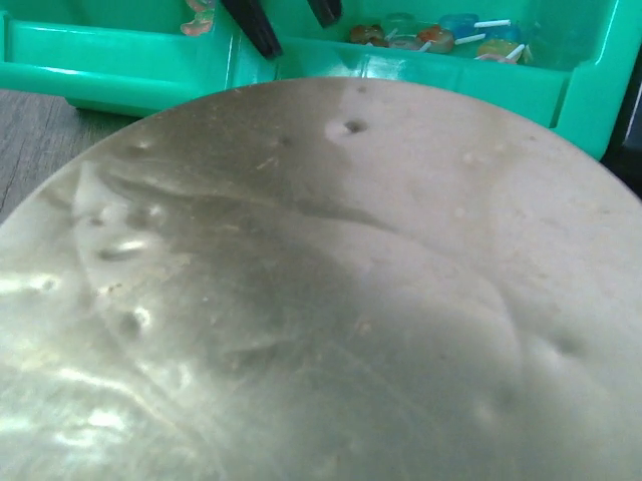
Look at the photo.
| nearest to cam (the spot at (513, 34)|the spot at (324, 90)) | The spot at (324, 90). |
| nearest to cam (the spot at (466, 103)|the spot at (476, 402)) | The spot at (476, 402). |
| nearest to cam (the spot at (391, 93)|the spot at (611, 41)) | The spot at (391, 93). |
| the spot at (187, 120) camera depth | 70 millimetres. |
